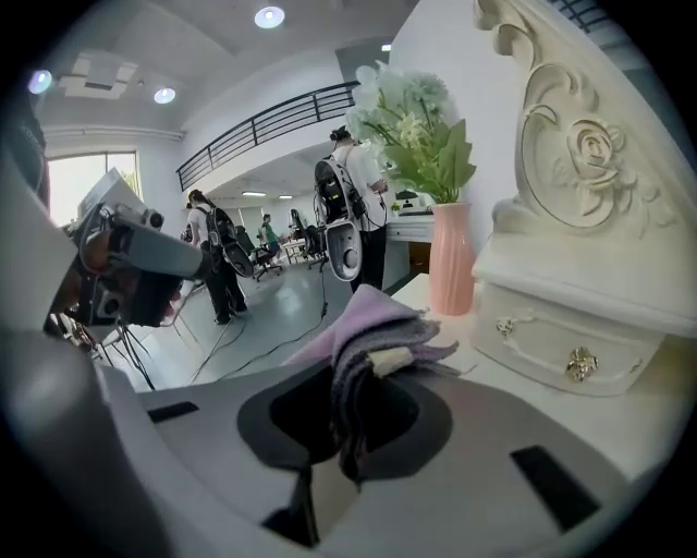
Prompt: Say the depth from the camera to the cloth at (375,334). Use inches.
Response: 3.3 in

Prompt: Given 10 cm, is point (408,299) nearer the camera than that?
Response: no

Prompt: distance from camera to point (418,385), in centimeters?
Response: 6.5 cm

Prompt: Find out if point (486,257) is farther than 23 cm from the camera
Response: no

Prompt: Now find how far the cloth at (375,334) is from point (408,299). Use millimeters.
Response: 170 mm

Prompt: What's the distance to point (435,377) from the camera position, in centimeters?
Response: 6.9 cm

